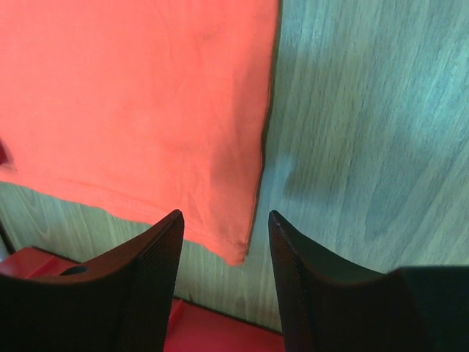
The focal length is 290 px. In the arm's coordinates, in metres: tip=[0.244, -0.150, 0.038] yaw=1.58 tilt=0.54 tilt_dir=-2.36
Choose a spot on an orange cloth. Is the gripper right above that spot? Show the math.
Orange cloth: pixel (134, 102)
Spot straight below the gripper: (239, 195)
Offset right in the image ≈ -0.067 m
Offset up in the image ≈ 0.048 m
Image right, in the arm's axes = (cos(yaw), sin(yaw)) = (cos(1.58), sin(1.58)) = (-0.009, 1.000)
Image up, in the arm's axes = (-sin(yaw), cos(yaw)) = (-1.000, -0.009)
Move = offset right * image right + offset up * image up = -0.067 * (-0.009, 1.000) + 0.048 * (-1.000, -0.009) = (-0.047, -0.067) m
New position = tip + move = (0.244, -0.150) + (-0.047, -0.067) = (0.197, -0.217) m
Distance to move = sqrt((-0.047)^2 + (-0.067)^2) = 0.082 m
Lined up (within 0.02 m)? 0.082 >= 0.02, so no
